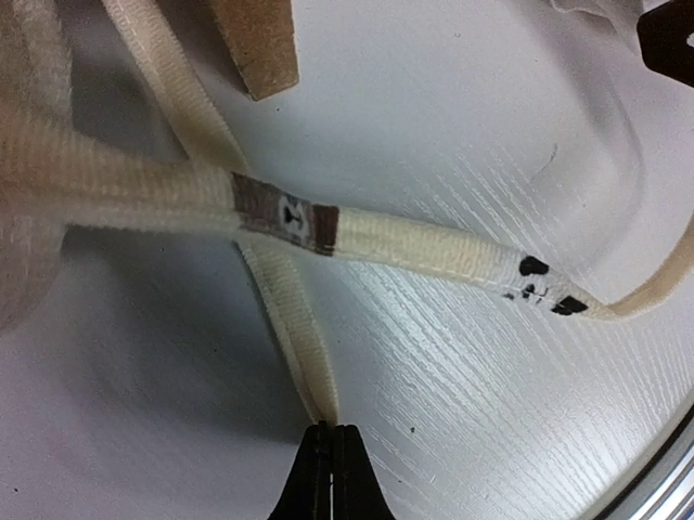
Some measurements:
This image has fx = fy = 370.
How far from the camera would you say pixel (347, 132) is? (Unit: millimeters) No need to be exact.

94 mm

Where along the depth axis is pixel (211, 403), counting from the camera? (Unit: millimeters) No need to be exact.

96 mm

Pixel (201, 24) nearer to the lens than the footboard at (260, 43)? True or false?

false

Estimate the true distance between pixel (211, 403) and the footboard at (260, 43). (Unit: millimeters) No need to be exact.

92 mm

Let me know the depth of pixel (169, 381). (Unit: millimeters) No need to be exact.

95 mm

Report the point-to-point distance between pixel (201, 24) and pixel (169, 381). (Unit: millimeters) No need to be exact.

105 mm

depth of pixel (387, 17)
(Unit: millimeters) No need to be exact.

92 mm

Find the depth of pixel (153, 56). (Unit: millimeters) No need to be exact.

87 mm

